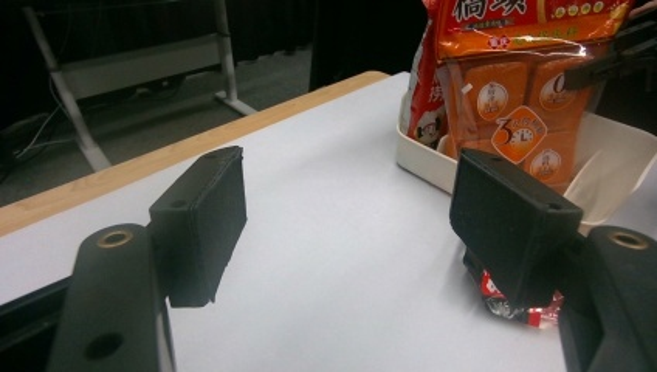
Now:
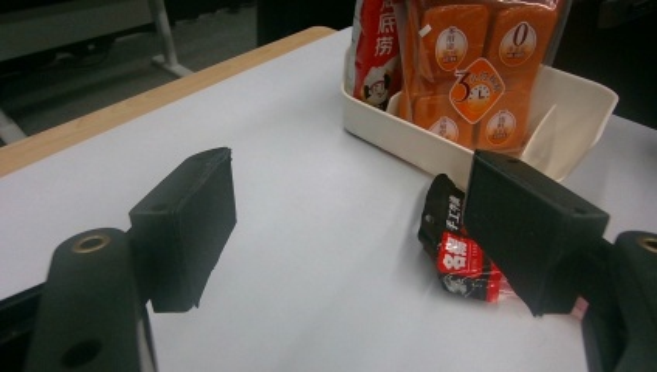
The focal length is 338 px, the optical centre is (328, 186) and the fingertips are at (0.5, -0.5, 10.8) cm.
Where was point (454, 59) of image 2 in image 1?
[495, 109]
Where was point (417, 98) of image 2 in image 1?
[462, 142]
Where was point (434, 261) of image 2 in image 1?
[478, 284]
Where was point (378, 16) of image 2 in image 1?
[434, 69]
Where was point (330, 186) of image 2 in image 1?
[384, 213]
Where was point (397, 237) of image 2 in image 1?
[445, 261]
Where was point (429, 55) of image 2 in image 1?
[472, 107]
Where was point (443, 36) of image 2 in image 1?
[484, 91]
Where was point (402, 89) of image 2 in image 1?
[448, 133]
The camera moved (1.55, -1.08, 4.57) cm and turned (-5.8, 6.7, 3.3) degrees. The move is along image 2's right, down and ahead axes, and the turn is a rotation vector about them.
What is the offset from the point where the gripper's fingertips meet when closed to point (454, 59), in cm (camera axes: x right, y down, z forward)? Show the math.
Match in image 1: (495, 109)
Lens distortion: small
Corrected for the turn = (495, 109) rotated by (5.8, -6.7, -3.3) degrees = (447, 68)
Parallax in y = 68 − 59 = 9 px, too small to triangulate
Depth by eye ≈ 30.4 cm
Right of the camera ≈ 11.5 cm
Down from the camera ≈ -11.5 cm
From the fingertips = (right, down, depth) − fingertips = (11.5, -11.5, 30.4) − (0.5, -0.5, 10.8) = (11.0, -11.0, 19.6) cm
Is that point where the fingertips would close? no
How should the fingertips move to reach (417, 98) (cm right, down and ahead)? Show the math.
Match in image 1: (462, 142)
Lens distortion: small
Corrected for the turn = (462, 142) rotated by (5.8, -6.7, -3.3) degrees = (417, 103)
Parallax in y = 103 − 98 = 5 px, too small to triangulate
Depth by eye ≈ 31.7 cm
Right of the camera = (x − centre x) × depth ÷ focal length = (417 − 328) × 31.7 ÷ 338 = 8.3 cm
Down from the camera = (y − centre y) × depth ÷ focal length = (98 − 186) × 31.7 ÷ 338 = -8.3 cm
From the fingertips = (right, down, depth) − fingertips = (8.3, -8.3, 31.7) − (0.5, -0.5, 10.8) = (7.8, -7.8, 20.9) cm
Is that point where the fingertips would close? no
